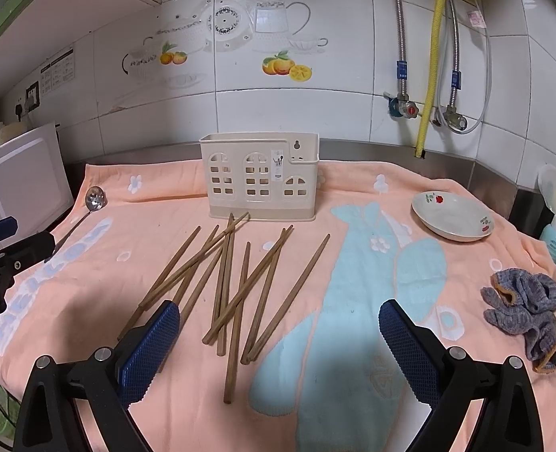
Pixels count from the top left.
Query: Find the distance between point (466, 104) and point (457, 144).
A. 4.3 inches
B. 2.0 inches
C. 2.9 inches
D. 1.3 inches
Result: A
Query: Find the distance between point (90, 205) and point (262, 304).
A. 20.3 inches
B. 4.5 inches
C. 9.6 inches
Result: A
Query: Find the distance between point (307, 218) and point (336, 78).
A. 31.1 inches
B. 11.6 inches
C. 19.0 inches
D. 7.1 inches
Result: B
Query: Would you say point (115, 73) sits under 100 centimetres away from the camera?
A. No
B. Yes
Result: B
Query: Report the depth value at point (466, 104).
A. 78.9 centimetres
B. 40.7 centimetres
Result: B
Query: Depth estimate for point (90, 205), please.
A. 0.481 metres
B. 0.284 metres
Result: A
